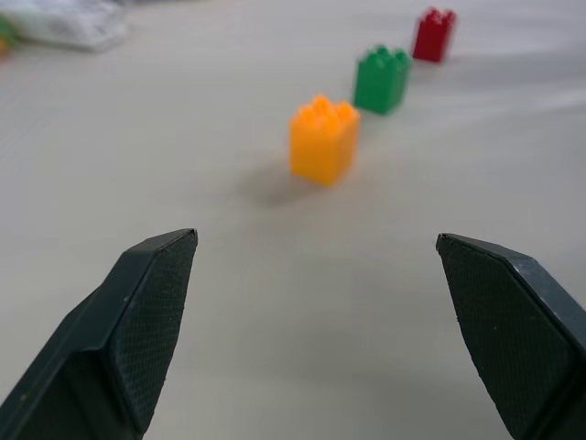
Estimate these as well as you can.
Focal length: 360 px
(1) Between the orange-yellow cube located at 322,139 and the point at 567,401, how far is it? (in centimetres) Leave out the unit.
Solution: 16.7
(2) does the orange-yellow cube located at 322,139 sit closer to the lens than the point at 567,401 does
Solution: No
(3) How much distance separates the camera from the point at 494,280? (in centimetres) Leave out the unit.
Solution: 7.5
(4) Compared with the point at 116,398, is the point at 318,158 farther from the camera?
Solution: Yes
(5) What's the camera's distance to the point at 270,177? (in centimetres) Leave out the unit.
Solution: 22.5
